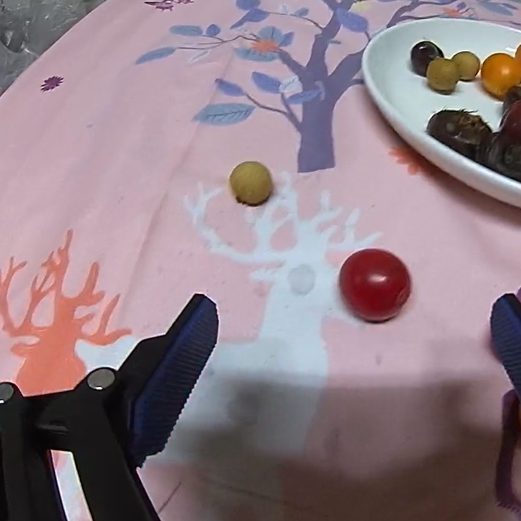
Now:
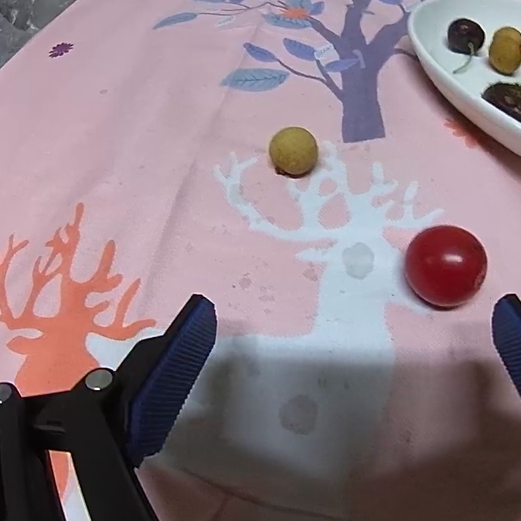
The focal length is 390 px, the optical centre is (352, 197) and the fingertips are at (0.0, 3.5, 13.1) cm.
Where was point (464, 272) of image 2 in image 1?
[388, 290]
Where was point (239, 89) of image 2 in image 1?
[209, 124]
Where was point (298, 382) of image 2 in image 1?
[242, 383]
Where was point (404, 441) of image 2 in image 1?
[334, 435]
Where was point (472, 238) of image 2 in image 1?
[396, 260]
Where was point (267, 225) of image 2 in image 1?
[225, 248]
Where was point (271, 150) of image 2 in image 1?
[231, 182]
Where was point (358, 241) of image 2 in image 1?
[303, 263]
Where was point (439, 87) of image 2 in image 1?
[386, 117]
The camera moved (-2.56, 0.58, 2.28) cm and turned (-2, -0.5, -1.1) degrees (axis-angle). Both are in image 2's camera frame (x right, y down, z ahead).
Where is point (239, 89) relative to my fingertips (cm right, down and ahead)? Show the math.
Same point in image 1: (209, 124)
Lens distortion: too large to triangulate
Estimated depth ≈ 23.1 cm
Right of the camera ≈ -7.1 cm
Down from the camera ≈ -6.8 cm
From the fingertips = (right, down, depth) - fingertips = (-7.1, -6.8, 23.1) - (0.0, 3.5, 13.1) = (-7.1, -10.3, 10.0) cm
Between the fingers? no
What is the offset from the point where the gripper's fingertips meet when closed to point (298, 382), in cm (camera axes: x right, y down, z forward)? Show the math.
Same point in image 1: (242, 383)
Lens distortion: too large to triangulate
Estimated depth ≈ 12.3 cm
Right of the camera ≈ -1.9 cm
Down from the camera ≈ 6.4 cm
From the fingertips = (right, down, depth) - fingertips = (-1.9, 6.4, 12.3) - (0.0, 3.5, 13.1) = (-1.9, 2.9, -0.8) cm
Between the fingers? no
